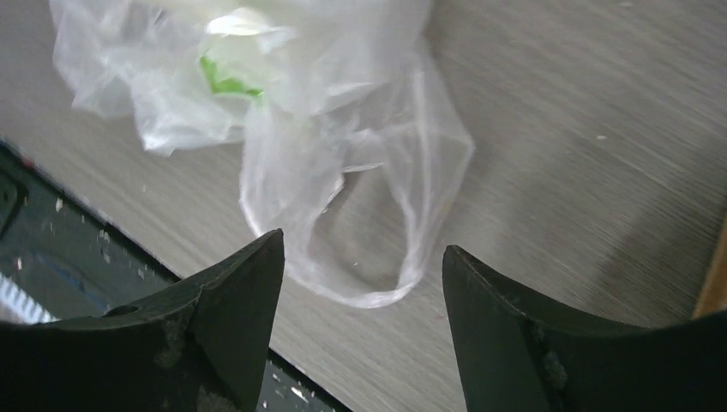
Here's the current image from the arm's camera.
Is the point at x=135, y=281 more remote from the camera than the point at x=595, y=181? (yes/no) yes
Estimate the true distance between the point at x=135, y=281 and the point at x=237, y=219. approximately 12.0 cm
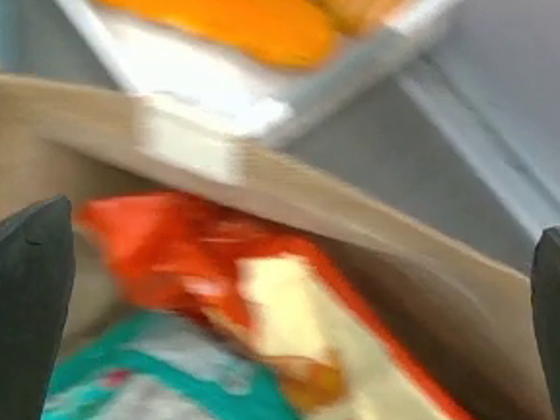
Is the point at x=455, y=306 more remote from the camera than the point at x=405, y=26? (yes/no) no
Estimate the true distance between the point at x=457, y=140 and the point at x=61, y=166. approximately 28.7 cm
